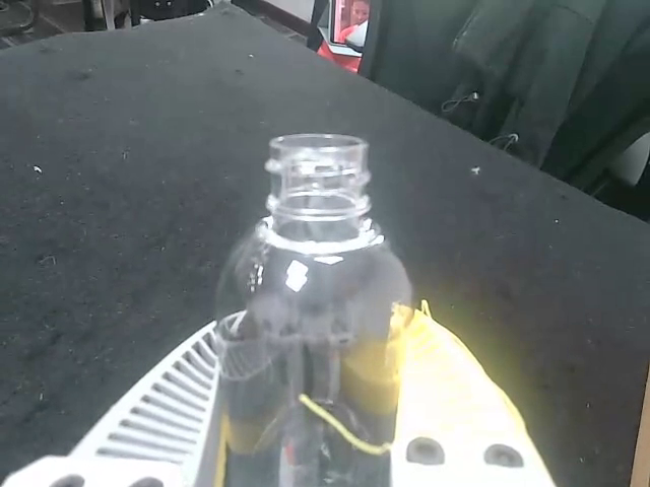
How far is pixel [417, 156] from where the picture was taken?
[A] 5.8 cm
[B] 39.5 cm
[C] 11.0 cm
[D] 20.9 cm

B

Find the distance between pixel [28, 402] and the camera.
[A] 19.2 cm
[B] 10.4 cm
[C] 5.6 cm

A

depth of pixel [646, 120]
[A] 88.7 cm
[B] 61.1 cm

B

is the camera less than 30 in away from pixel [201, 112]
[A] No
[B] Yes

B

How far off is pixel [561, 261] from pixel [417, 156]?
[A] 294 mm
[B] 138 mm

B

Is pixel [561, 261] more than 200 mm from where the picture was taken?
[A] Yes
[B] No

A

